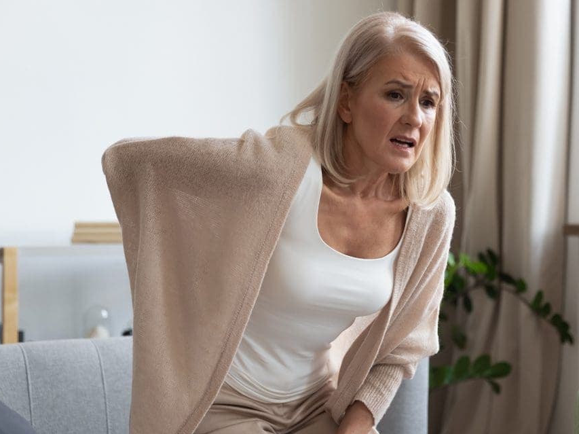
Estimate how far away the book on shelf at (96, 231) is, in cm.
255.1
